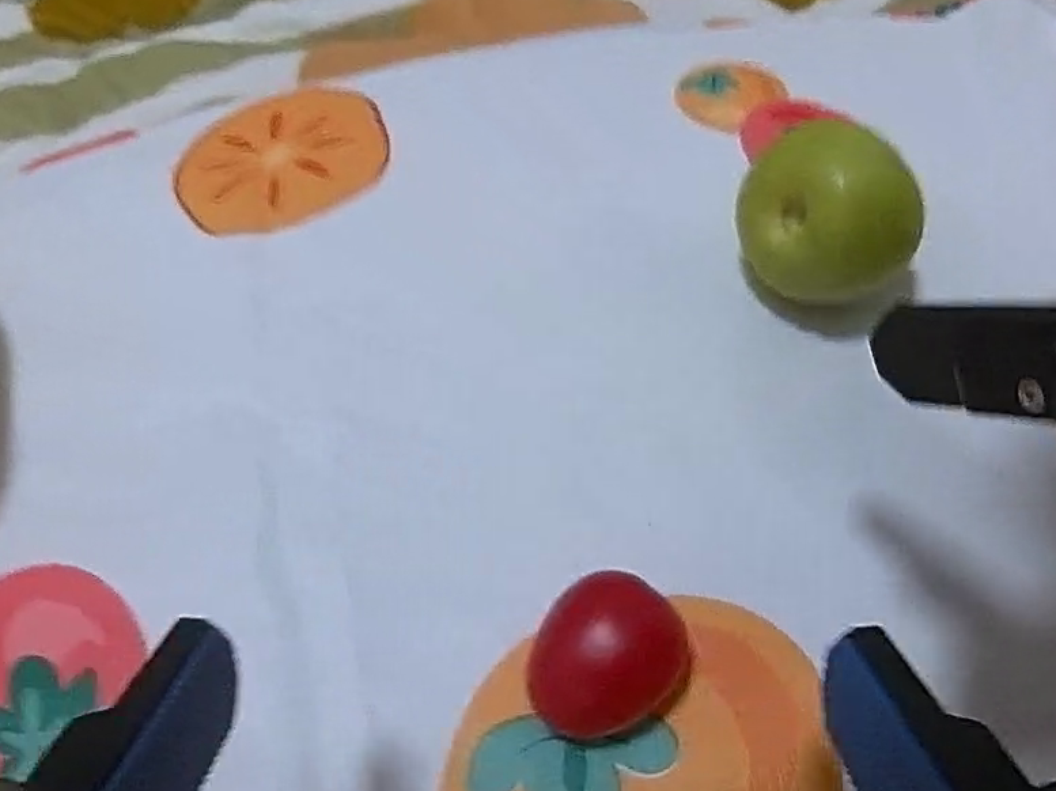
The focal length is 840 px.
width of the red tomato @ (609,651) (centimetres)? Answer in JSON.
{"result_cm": 3.5}

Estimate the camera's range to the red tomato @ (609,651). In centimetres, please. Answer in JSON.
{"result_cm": 15.9}

